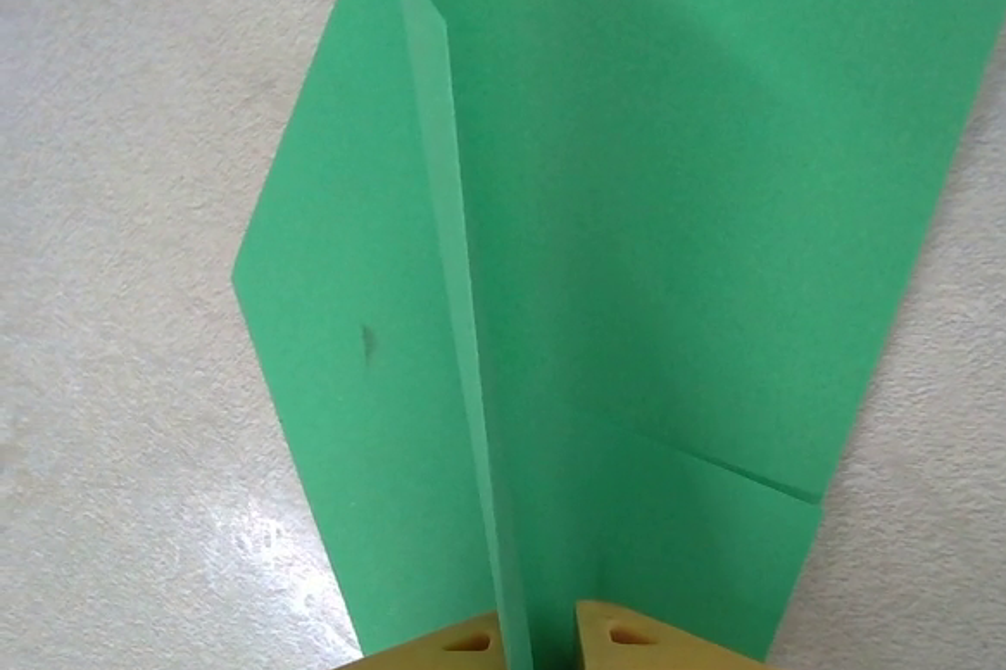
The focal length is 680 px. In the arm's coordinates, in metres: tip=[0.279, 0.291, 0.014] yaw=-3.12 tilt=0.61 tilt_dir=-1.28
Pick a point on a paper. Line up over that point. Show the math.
Paper: at (691, 275)
Where the gripper would land: (553, 636)
Offset right in the image ≈ 0.020 m
Offset up in the image ≈ 0.050 m
Image right, in the arm's axes = (cos(yaw), sin(yaw)) = (cos(-3.12), sin(-3.12)) = (-1.000, -0.022)
Image up, in the arm's axes = (-sin(yaw), cos(yaw)) = (0.022, -1.000)
Move = offset right * image right + offset up * image up = 0.020 * (-1.000, -0.022) + 0.050 * (0.022, -1.000) = (-0.019, -0.050) m
New position = tip + move = (0.279, 0.291) + (-0.019, -0.050) = (0.260, 0.241) m
Length of the move = sqrt((-0.019)^2 + (-0.050)^2) = 0.053 m
Lined up to begin with (within 0.02 m)? 0.053 >= 0.02, so no
